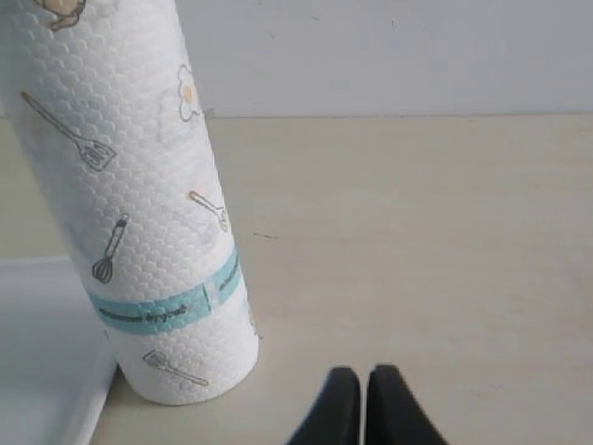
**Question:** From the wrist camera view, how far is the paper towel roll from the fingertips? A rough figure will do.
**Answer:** Right now, the paper towel roll is 0.19 m from the gripper tips.

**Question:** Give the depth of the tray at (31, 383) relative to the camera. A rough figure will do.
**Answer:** The depth of the tray is 0.36 m.

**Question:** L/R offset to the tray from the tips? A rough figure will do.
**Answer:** Lining my fingers up with the tray takes a sideways move of 0.20 m left.

